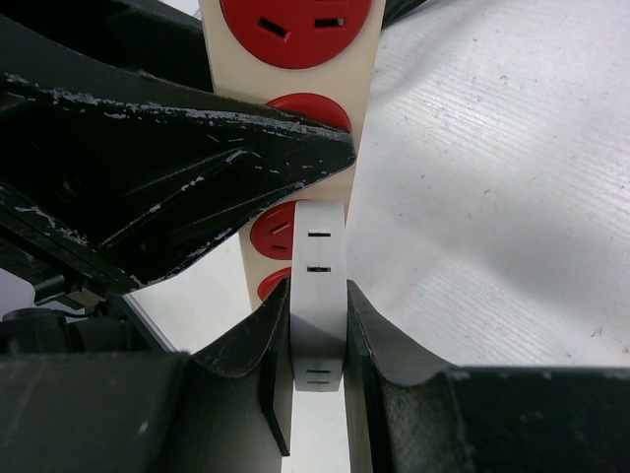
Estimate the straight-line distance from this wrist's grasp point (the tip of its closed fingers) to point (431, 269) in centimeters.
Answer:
14.3

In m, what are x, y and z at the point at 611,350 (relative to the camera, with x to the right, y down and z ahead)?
(0.161, 0.060, 0.213)

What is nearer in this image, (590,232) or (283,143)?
(283,143)

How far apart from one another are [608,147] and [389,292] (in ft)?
0.527

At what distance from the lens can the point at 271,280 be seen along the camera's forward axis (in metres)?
0.171

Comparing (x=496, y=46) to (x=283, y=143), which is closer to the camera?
(x=283, y=143)

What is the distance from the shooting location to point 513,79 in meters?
0.235

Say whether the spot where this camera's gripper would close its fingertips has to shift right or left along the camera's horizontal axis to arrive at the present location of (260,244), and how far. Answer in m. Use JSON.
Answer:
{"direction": "left", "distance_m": 0.023}

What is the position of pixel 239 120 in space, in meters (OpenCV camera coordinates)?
(-0.021, -0.031, 0.099)

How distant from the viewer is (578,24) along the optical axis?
215 millimetres

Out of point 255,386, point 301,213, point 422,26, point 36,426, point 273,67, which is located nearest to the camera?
point 36,426

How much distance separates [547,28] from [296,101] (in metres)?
0.198

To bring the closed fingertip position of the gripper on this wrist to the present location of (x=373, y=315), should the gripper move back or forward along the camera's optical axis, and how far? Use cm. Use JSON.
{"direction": "back", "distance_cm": 4.5}

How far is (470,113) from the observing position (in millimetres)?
251

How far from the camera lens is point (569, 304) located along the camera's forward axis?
0.224m

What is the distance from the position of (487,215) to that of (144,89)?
0.713ft

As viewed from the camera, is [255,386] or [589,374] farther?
[255,386]

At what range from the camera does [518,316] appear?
0.240 metres

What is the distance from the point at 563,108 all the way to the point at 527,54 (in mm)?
40

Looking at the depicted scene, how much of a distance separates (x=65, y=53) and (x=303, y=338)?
0.294ft

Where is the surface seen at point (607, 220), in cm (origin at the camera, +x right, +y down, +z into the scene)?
(15.8, -1.2, 21.2)

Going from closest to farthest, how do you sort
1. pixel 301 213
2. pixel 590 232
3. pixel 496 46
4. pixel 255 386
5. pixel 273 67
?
pixel 255 386 → pixel 273 67 → pixel 301 213 → pixel 590 232 → pixel 496 46

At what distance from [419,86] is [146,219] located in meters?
0.224

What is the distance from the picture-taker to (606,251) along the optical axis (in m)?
0.212

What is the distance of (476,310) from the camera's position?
254mm

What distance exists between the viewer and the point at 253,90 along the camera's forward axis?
0.106 metres

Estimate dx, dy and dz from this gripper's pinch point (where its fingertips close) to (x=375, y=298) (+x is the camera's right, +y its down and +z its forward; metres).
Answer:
(0.041, 0.024, 0.146)
